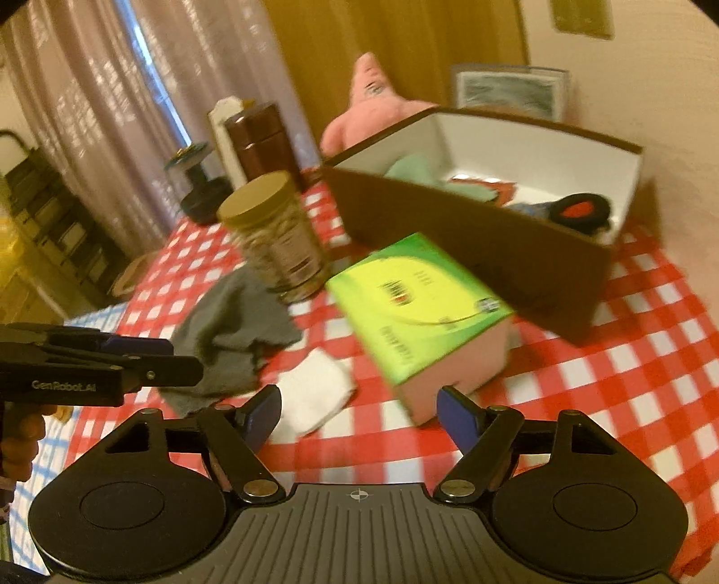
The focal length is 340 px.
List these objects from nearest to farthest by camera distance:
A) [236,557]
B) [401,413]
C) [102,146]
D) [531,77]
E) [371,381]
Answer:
[236,557] → [401,413] → [371,381] → [531,77] → [102,146]

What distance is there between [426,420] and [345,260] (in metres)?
0.251

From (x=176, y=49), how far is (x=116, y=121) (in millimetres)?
541

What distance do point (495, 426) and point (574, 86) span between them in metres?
0.617

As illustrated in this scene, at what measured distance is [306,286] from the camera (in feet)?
1.329

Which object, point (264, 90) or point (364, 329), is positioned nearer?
point (364, 329)

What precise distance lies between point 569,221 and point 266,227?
12.98 inches

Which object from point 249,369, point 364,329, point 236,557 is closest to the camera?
point 236,557

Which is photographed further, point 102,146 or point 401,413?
point 102,146

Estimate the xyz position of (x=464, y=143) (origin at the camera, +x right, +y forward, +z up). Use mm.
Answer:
(172, 482, 272)

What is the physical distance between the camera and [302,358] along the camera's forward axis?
352 mm

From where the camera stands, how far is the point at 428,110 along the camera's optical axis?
0.469m

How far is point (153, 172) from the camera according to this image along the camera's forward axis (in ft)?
4.924

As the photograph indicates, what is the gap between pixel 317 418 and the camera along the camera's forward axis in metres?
0.290

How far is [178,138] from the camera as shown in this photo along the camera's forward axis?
53.59 inches

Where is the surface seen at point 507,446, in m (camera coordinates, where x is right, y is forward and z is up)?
(0.039, 0.078, -0.036)

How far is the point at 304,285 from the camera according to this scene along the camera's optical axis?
0.402 metres

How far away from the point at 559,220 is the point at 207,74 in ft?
5.242

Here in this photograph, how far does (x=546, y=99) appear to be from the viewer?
1.366 ft

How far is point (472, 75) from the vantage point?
0.474m

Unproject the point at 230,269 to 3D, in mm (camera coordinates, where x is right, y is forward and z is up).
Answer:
(-205, 508, 64)

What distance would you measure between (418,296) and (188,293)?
0.408m

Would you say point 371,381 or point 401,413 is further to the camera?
point 371,381
